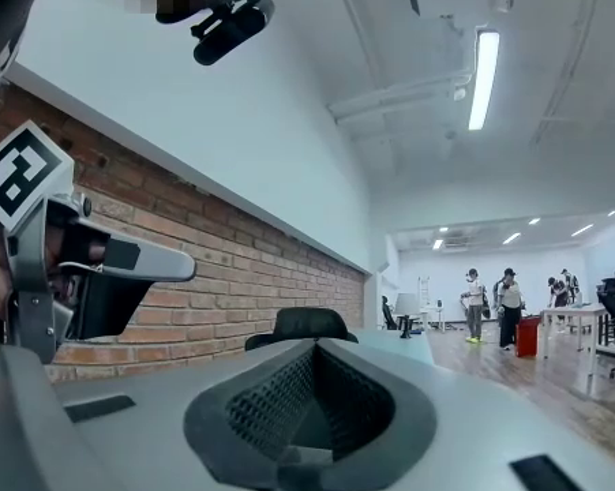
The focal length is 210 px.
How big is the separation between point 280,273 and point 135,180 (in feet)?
2.64

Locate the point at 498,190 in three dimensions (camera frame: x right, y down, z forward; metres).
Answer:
(2.708, -0.786, 2.237)

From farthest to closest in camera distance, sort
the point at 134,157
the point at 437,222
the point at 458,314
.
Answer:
the point at 458,314 > the point at 437,222 > the point at 134,157

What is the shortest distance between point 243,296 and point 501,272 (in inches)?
248.59

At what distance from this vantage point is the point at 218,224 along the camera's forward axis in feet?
2.63

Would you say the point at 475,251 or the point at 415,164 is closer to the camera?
the point at 415,164

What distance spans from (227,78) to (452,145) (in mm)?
2923

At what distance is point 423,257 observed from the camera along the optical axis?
521.3cm

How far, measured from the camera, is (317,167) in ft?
4.53

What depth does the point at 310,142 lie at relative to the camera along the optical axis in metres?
1.32

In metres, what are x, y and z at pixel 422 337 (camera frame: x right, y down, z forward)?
(0.881, 0.718, 1.397)

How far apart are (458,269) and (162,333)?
6028 mm

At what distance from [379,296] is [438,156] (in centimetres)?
225.8

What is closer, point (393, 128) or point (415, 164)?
point (393, 128)

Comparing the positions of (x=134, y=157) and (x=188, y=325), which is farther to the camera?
(x=188, y=325)

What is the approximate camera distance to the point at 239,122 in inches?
29.36

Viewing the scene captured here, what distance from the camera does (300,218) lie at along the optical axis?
3.692 ft

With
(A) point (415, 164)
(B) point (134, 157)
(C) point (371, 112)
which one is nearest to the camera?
(B) point (134, 157)

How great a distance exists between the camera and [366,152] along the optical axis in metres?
2.60

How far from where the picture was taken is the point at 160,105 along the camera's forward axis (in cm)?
45.8

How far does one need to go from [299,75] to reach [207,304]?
5.120 ft

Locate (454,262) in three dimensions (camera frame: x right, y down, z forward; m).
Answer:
(3.879, 0.460, 4.732)

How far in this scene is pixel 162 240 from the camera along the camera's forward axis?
59.5 cm
